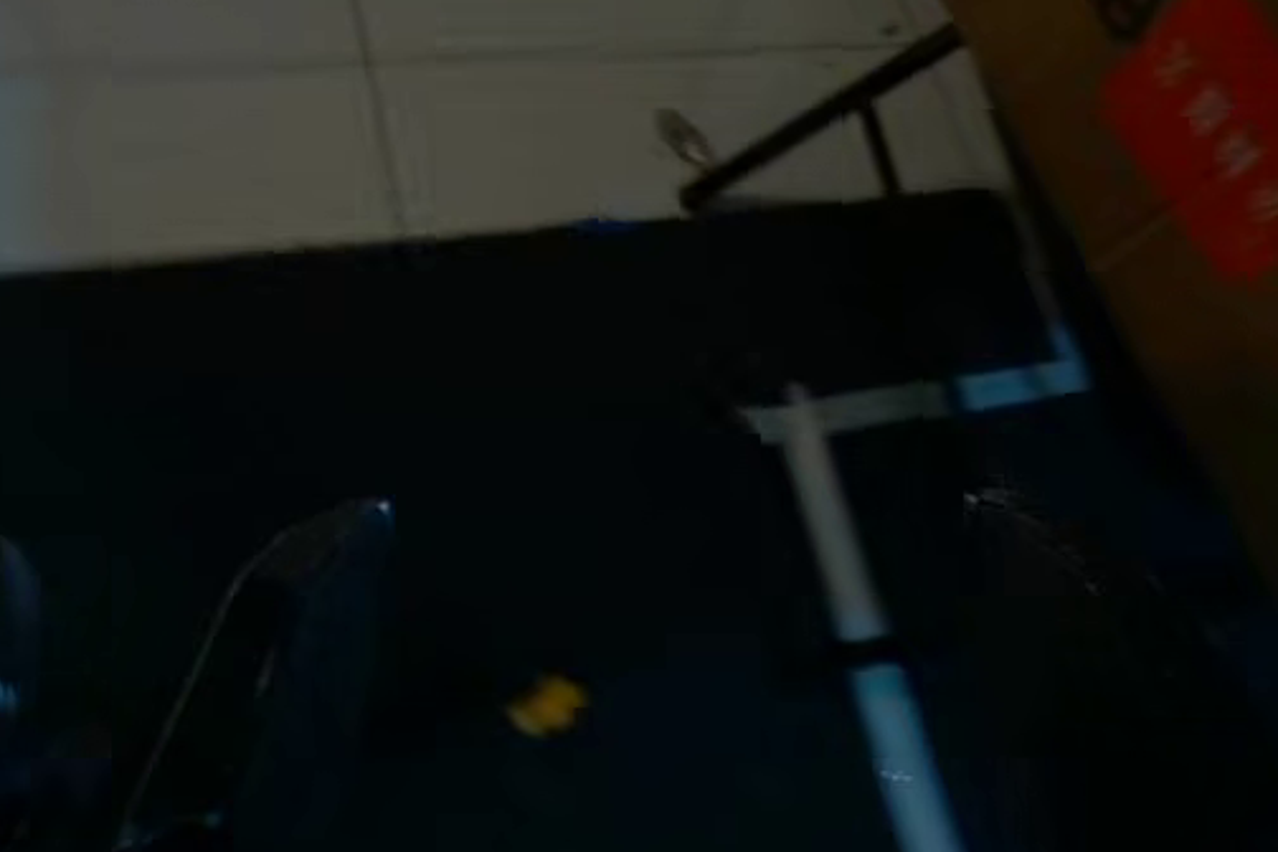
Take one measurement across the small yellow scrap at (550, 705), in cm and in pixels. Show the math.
Physical span ≈ 4.9 cm
Edges: (522, 734), (574, 682)
Span in pixels = √((574 − 522)² + (734 − 682)²) = 74 px
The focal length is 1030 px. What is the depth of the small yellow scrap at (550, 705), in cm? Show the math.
Depth = focal length × physical span ÷ span in pixels = 1030 × 4.9 ÷ 74 = 68.2 cm
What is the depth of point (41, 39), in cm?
89.9
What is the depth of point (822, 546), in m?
0.81
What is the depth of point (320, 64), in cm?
95.2
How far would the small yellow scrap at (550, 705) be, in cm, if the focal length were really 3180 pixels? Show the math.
Depth = focal length × physical span ÷ span in pixels = 3180 × 4.9 ÷ 74 = 210.6 cm
